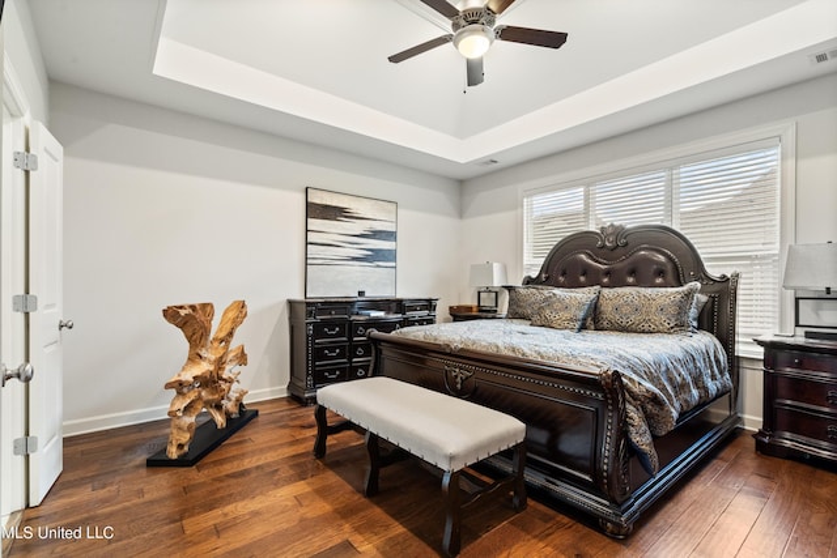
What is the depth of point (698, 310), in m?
3.428
